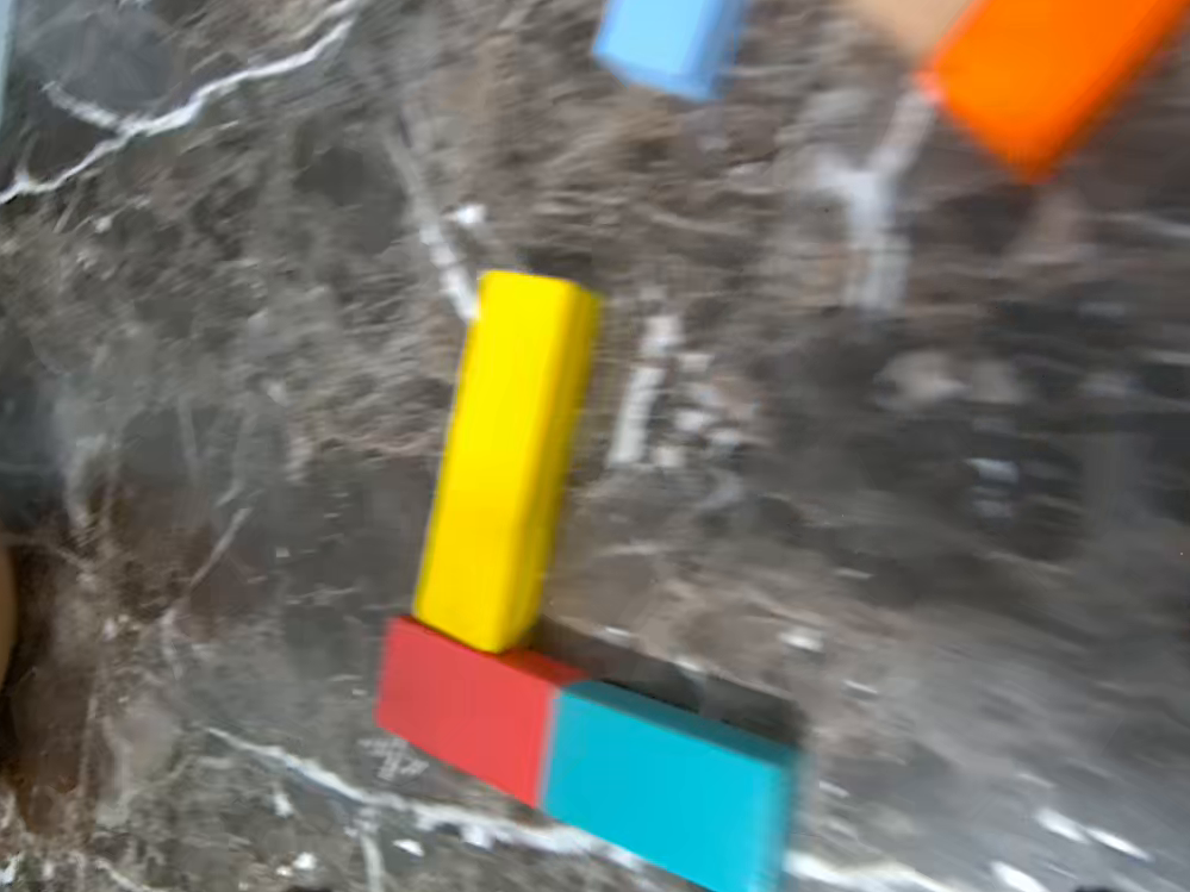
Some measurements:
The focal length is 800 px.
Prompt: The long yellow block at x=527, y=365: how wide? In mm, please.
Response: The width across the long yellow block at x=527, y=365 works out to 34 mm.

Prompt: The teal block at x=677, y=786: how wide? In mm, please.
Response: The width across the teal block at x=677, y=786 works out to 32 mm.

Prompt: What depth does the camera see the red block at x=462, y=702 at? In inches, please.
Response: Looking through the camera, the red block at x=462, y=702 is about 8.2 in away.

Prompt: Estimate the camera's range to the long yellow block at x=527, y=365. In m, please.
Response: In this image, the depth of the long yellow block at x=527, y=365 is roughly 0.205 m.

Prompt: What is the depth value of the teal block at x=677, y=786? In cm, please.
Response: Along the camera's viewing axis, the teal block at x=677, y=786 is 17.6 cm out.

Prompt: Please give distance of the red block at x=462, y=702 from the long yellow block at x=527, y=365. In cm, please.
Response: The straight-line distance between the red block at x=462, y=702 and the long yellow block at x=527, y=365 is 8.3 cm.

